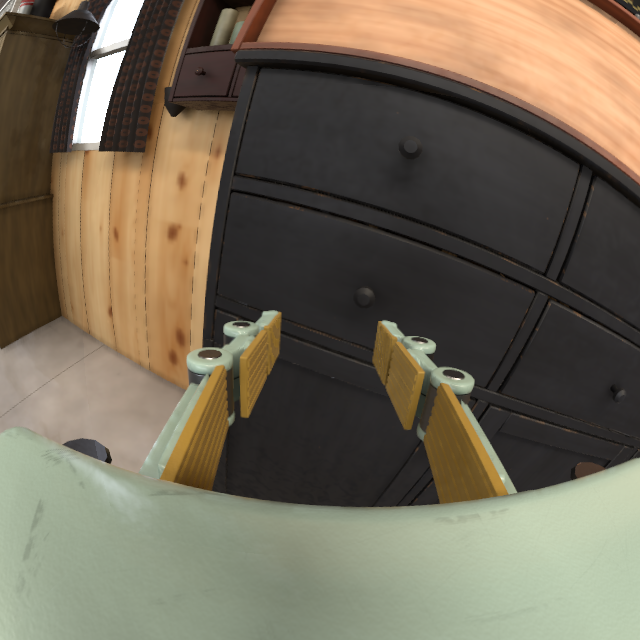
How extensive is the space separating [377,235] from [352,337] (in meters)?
0.140

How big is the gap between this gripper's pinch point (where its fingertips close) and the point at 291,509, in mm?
171

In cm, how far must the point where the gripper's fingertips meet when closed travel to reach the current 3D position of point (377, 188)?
21.9

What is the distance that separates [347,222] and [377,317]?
0.414 feet

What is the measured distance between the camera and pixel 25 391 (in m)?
0.903

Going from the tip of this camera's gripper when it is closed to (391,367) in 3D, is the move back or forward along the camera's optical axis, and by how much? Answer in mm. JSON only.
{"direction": "back", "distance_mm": 28}

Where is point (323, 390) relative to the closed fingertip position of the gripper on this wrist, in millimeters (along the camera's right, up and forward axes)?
(0, -92, 264)

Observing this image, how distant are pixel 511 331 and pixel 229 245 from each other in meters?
0.400

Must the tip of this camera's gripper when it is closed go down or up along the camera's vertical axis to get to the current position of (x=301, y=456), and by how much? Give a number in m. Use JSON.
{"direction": "down", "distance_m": 0.246}

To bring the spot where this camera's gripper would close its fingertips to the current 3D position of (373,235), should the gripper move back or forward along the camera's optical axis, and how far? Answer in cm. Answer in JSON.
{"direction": "forward", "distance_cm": 14.6}

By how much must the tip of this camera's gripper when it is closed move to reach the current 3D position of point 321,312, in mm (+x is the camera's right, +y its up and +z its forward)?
(-4, 29, 203)

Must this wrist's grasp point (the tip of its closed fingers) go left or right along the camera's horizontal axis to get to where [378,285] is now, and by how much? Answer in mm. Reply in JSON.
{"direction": "right", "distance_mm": 67}

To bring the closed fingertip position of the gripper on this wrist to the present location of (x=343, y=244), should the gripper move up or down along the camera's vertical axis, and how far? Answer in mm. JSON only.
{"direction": "up", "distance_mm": 111}

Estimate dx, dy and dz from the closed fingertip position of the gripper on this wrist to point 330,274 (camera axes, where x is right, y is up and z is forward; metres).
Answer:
(0.008, 0.076, 0.179)

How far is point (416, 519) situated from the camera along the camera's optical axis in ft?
0.088

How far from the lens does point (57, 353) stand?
1.184 m

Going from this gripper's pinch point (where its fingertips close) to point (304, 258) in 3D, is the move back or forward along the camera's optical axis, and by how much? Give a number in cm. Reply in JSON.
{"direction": "forward", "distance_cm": 18.0}

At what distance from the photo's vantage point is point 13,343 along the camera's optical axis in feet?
3.564

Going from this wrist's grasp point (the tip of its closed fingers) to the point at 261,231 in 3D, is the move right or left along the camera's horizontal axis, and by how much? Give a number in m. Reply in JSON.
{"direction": "left", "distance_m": 0.082}

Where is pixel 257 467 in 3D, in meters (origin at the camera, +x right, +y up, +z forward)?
(-0.137, -0.324, 0.598)
